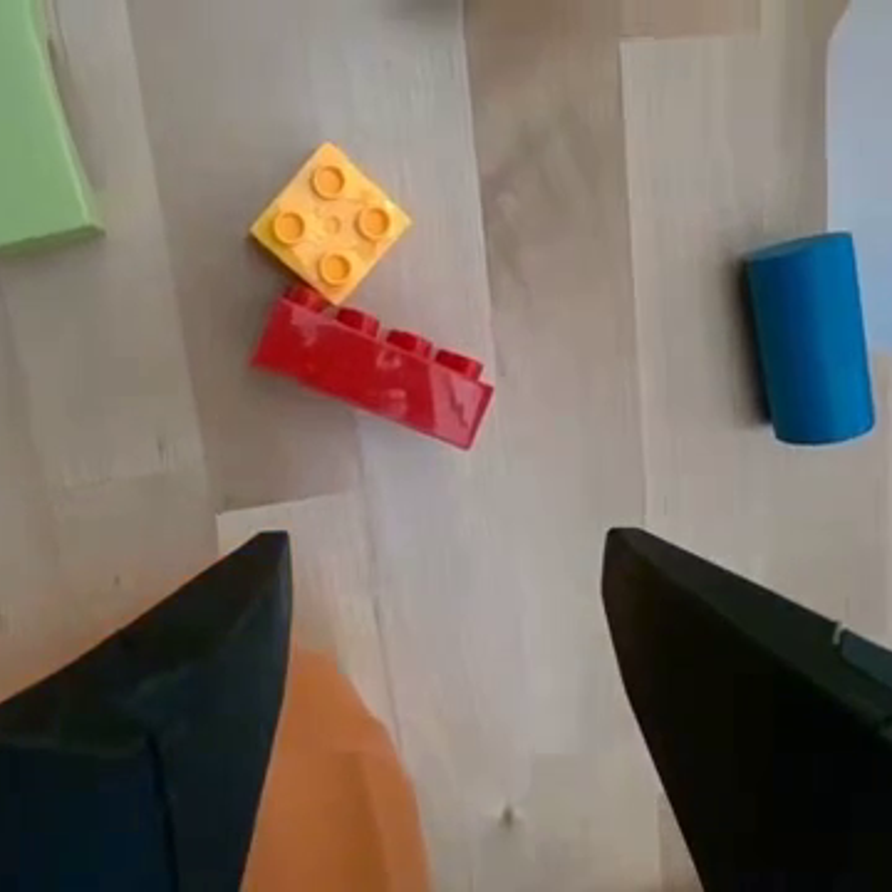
1. sideways + vertical offset from gripper axis to the yellow square block
left 0.02 m, then up 0.03 m
2. sideways + vertical offset from gripper axis to the blue cylinder
right 0.12 m, then up 0.00 m
3. What's the forward offset of the yellow square block from the fingertips along the tool axis?
0.13 m
